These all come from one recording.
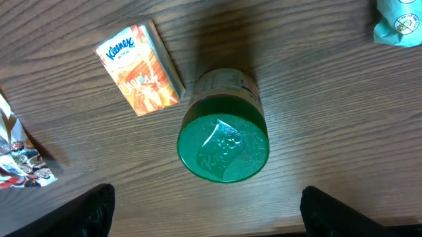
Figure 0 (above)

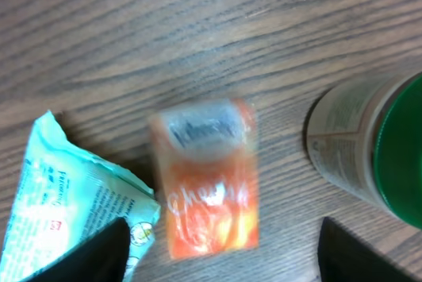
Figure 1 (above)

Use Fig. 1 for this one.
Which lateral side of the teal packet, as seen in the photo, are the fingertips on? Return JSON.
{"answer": "right"}
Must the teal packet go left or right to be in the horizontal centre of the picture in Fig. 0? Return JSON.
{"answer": "left"}
